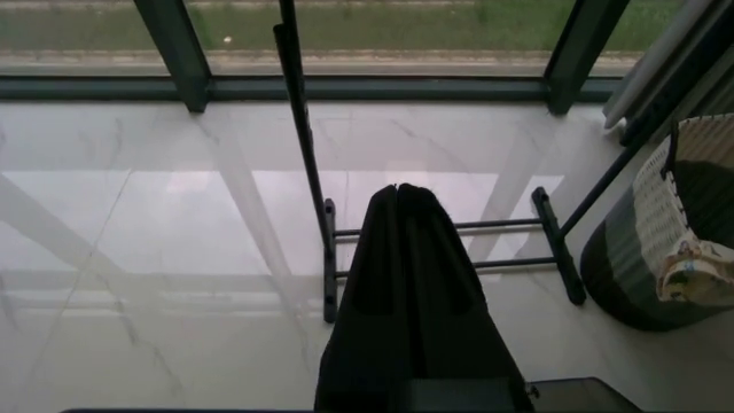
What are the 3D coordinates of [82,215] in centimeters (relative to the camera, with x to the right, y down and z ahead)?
(-95.5, 2.2, 126.2)

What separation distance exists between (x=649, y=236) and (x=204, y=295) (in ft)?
3.737

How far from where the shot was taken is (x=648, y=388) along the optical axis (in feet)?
3.170

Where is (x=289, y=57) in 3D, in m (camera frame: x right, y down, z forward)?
(-0.116, -0.236, 0.584)

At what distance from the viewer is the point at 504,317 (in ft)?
3.498

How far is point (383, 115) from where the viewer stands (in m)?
1.543

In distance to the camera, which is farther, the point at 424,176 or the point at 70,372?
the point at 424,176

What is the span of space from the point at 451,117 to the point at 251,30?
2.827 feet

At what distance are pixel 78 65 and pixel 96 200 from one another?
0.666 m

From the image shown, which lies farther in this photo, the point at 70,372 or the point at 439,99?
the point at 439,99

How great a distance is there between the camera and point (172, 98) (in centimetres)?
158.0

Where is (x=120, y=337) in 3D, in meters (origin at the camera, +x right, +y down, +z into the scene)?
(-0.674, 0.359, 1.035)

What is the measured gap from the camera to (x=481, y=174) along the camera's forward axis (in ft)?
4.497

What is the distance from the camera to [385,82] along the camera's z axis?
160.5cm

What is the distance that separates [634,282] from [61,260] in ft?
5.310

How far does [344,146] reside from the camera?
1450mm

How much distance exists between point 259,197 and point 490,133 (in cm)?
92.1

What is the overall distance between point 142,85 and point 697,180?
1981 mm

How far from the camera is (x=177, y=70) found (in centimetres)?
140.2

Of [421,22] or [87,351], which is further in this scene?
[421,22]

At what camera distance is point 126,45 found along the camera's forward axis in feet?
4.830
